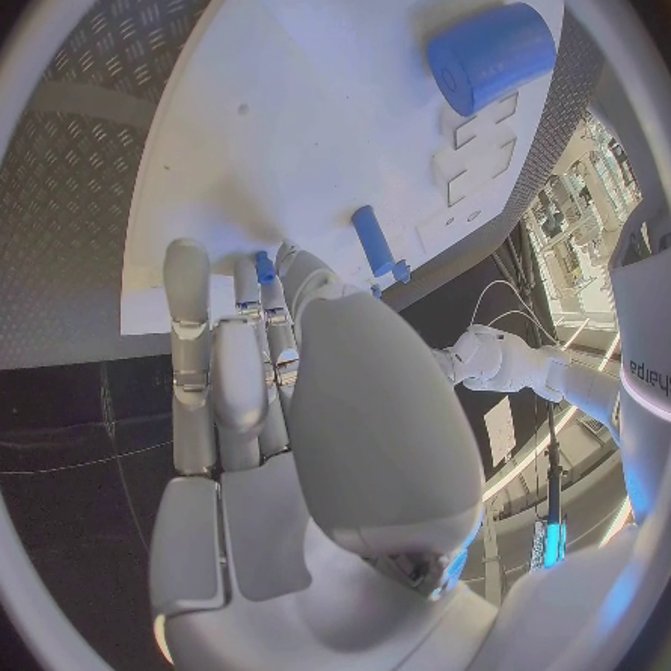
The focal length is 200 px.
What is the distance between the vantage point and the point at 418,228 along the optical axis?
0.668 feet

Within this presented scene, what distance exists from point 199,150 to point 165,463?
2.543ft

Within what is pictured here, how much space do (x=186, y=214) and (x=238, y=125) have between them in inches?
1.89

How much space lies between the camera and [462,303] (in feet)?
2.36

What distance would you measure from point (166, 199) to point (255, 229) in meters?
0.06

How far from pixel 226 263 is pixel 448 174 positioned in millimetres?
170

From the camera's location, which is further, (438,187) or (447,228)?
(447,228)

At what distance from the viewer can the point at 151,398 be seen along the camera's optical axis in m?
0.50

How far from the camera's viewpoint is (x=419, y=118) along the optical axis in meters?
0.08

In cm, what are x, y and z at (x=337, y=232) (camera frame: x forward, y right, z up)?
(15.8, 0.2, 6.7)

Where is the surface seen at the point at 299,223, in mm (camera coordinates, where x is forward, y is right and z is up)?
(131, -25, 62)

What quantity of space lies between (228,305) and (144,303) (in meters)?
0.08

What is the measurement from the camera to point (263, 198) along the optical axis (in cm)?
9.8

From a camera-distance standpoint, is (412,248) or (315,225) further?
(412,248)

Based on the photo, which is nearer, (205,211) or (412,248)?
(205,211)

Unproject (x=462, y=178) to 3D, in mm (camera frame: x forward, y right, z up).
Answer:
(118, 96, 93)

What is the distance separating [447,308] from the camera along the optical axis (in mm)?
748

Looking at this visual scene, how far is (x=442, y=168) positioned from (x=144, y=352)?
0.35 m

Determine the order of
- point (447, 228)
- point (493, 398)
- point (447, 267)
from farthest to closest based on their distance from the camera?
point (493, 398)
point (447, 267)
point (447, 228)

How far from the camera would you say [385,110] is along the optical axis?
3.03 inches

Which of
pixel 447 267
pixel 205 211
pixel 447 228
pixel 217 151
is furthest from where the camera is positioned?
pixel 447 267

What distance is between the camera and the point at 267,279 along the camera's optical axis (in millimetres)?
126

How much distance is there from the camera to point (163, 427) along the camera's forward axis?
518mm
